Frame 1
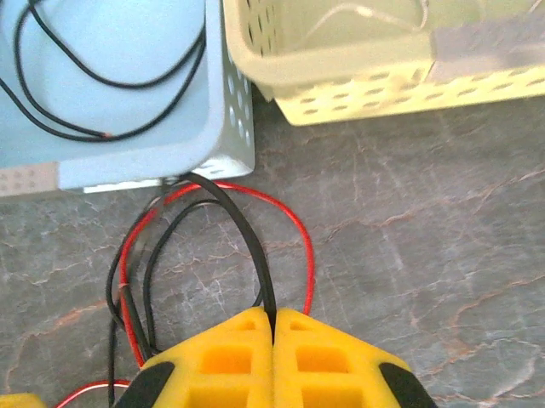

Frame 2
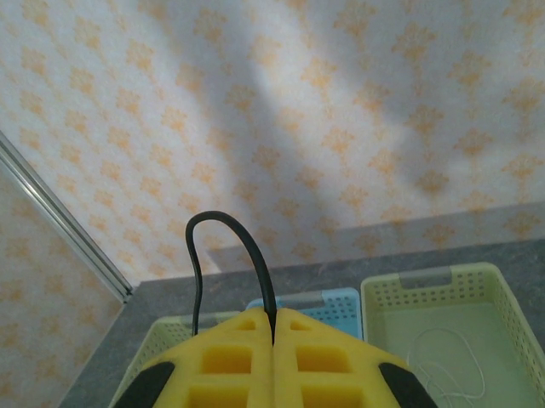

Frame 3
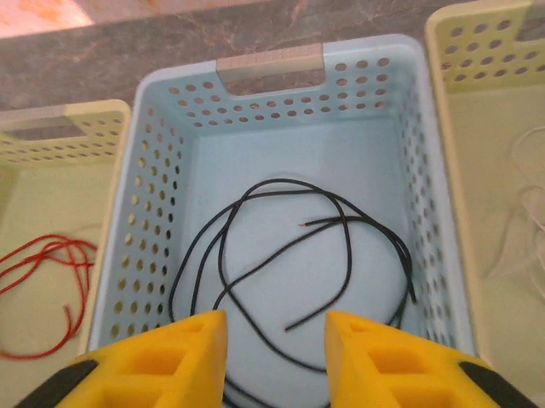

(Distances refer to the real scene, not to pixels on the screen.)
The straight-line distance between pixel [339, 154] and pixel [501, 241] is 14 centimetres.
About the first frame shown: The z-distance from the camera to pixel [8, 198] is 13 centimetres.
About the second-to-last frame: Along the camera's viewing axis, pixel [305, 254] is 77 centimetres out.
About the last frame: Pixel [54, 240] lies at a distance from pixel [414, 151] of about 34 centimetres.
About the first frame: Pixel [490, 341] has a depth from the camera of 16 centimetres.
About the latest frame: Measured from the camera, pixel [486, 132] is 27 centimetres away.
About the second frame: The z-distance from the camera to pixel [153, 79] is 59 centimetres.
